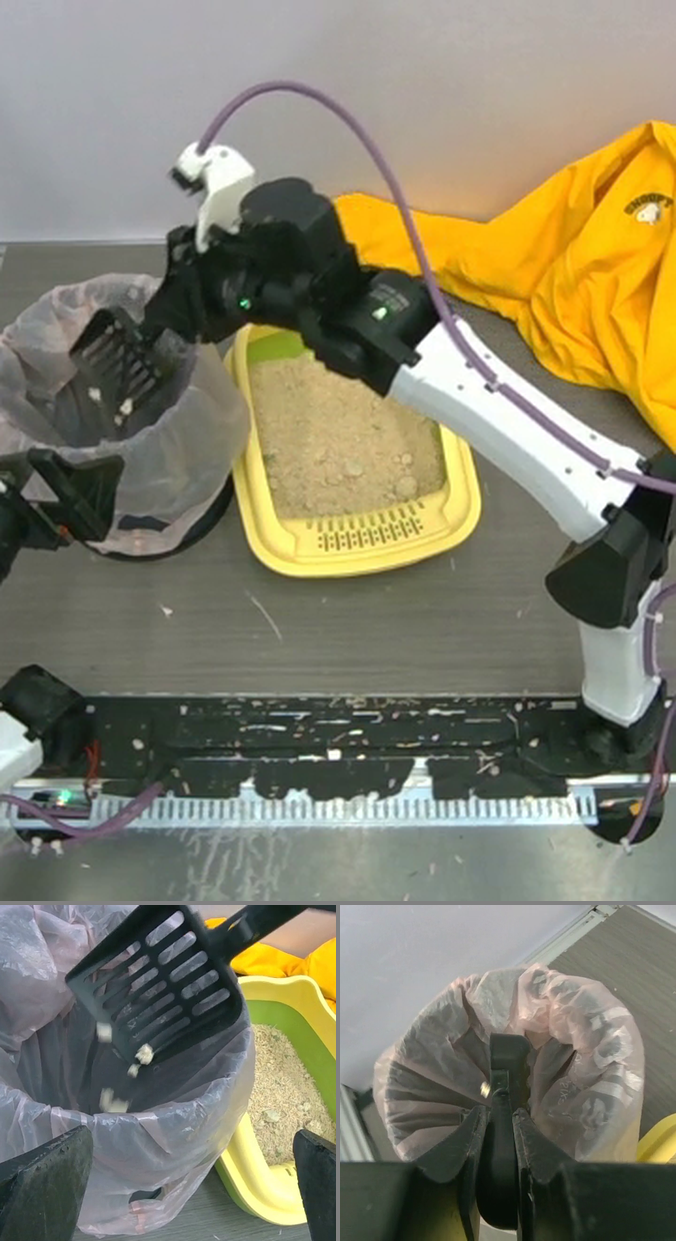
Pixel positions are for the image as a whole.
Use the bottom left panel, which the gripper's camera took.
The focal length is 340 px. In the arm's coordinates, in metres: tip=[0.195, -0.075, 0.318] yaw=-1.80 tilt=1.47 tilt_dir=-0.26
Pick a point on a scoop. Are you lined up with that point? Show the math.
Scoop: at (156, 983)
Spot straight below the gripper: (130, 1230)
Gap right in the image ≈ -0.018 m (as if seen from straight overhead; perspective puts the point's pixel right of the landing spot)
Gap up in the image ≈ 0.136 m
Image right, in the arm's axes = (cos(yaw), sin(yaw)) = (cos(-1.80), sin(-1.80)) = (-0.227, -0.974)
Image up, in the arm's axes = (-sin(yaw), cos(yaw)) = (0.974, -0.227)
Move = gap right × image right + gap up × image up = -0.018 × (-0.227, -0.974) + 0.136 × (0.974, -0.227) = (0.137, -0.013) m
Target = tip + move = (0.195, -0.075) + (0.137, -0.013) = (0.332, -0.088) m
Distance to move = √(0.137² + (-0.013)²) = 0.138 m
Lined up (within 0.02 m)? 0.138 ≥ 0.02, so no
